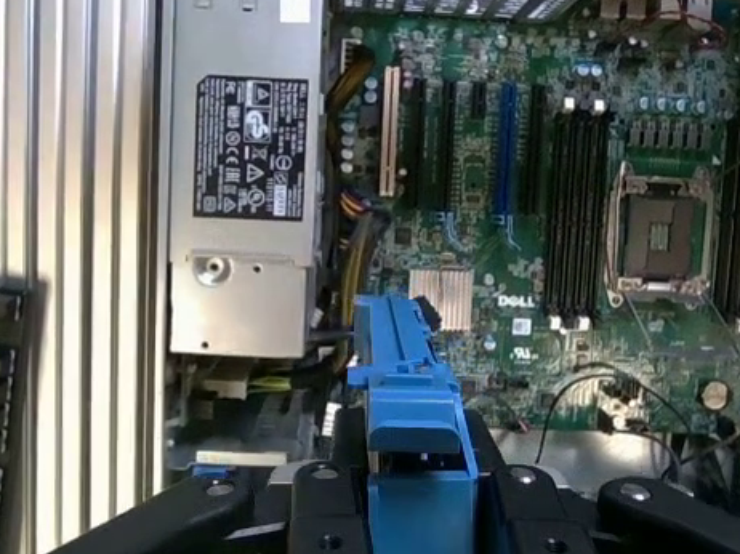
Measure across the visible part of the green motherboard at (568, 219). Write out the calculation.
True size ~ 25.2 cm
Endpoints: (563, 23), (572, 377)
Apparent size = sqrt((572 - 563)**2 + (377 - 23)**2) = 354 px
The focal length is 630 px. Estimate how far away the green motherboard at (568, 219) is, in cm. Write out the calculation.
Distance from the camera = focal length * true size / apparent size = 630 * 25.2 / 354 = 44.8 cm
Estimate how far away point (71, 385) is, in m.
0.468
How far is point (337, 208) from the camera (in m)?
0.418
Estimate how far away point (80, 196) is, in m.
0.456
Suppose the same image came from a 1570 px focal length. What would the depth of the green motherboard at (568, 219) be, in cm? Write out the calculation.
Distance from the camera = focal length * true size / apparent size = 1570 * 25.2 / 354 = 111.8 cm
